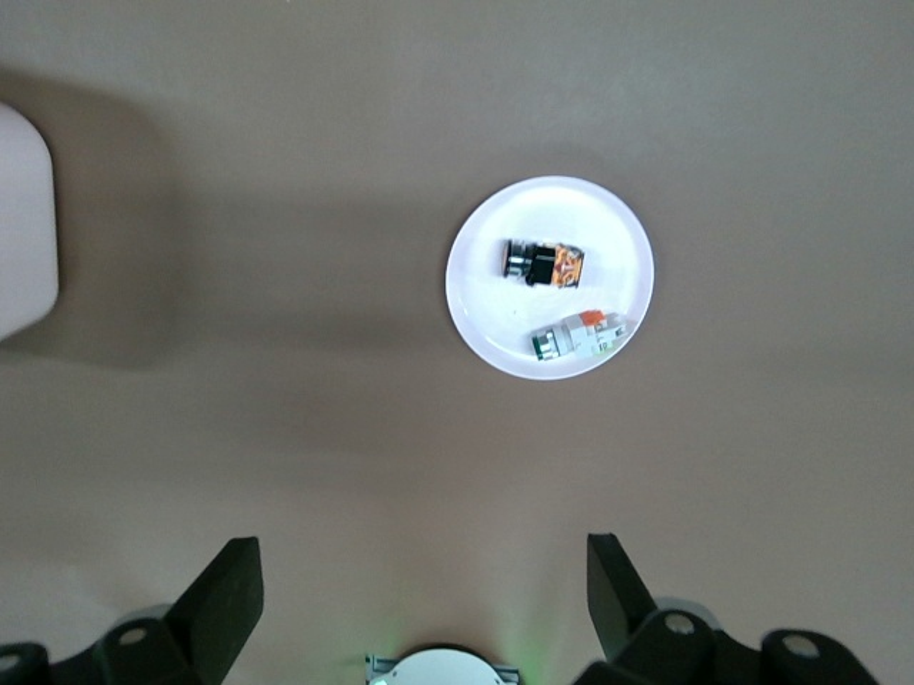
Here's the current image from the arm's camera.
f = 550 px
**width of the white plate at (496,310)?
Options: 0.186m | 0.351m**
0.186m

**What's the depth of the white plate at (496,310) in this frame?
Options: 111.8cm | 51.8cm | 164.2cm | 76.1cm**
51.8cm

